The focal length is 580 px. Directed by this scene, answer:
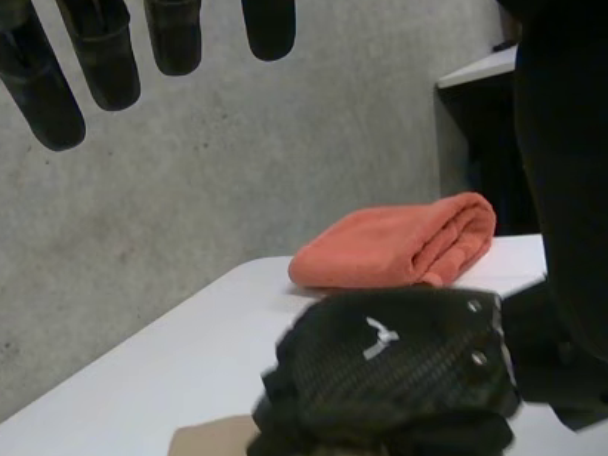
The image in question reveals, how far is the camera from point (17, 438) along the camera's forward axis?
1.958 ft

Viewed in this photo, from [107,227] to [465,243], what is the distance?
476mm

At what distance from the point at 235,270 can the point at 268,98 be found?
0.346 meters

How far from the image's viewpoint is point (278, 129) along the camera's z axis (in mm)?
1135

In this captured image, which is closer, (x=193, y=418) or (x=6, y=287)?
(x=193, y=418)

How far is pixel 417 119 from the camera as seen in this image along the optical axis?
1.644 metres

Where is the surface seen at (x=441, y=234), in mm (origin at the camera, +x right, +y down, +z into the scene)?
(155, 9, 664)

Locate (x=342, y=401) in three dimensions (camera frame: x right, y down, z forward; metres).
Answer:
(0.016, 0.075, 0.246)

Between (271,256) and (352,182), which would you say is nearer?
(271,256)

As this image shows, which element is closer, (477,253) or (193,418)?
(193,418)

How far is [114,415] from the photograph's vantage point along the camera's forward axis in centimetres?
58.6

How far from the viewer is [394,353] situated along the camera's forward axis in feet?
0.828

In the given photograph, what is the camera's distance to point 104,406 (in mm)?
614

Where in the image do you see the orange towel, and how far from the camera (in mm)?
(395, 245), 649 mm

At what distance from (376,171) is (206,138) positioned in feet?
1.878

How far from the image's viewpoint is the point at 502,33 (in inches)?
87.99

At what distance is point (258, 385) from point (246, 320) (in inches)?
7.17

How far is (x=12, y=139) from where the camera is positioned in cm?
70.5
